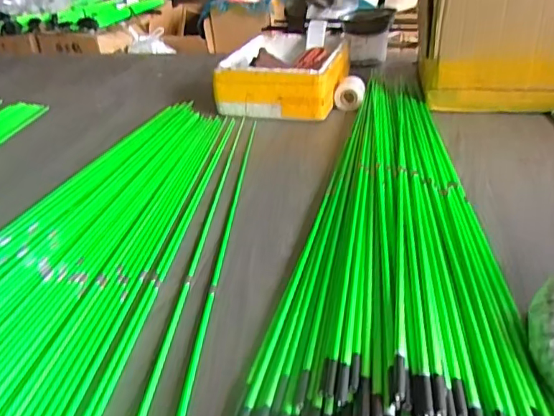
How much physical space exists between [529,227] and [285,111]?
50.8cm

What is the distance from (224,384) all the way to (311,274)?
0.543ft

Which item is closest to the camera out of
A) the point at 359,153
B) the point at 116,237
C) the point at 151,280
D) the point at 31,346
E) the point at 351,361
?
the point at 351,361

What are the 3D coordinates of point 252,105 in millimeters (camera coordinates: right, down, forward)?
(-49, -204, 1030)

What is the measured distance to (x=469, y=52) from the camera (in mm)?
939

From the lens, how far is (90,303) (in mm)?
589

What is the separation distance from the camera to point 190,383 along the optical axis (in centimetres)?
48.8

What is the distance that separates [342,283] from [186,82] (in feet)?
2.806

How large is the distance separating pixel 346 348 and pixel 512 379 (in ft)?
0.464

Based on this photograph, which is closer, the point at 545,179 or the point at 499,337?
the point at 499,337

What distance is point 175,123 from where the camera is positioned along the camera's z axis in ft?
3.375

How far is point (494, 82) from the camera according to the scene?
0.957 m

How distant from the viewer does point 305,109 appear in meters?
0.995

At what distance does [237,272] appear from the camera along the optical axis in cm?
62.5

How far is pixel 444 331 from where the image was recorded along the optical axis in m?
0.478

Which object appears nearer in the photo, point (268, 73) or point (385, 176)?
point (385, 176)

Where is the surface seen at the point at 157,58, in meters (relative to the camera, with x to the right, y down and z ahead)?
(-0.326, -0.408, 1.418)

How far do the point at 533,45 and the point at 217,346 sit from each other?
76.6 centimetres

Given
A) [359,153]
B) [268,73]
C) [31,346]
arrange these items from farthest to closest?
[268,73] → [359,153] → [31,346]

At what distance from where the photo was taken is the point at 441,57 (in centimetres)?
95.3

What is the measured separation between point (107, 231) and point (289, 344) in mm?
334

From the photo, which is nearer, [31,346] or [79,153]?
[31,346]

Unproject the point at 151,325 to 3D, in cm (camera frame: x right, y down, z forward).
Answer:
(-13.4, 12.6, 55.6)
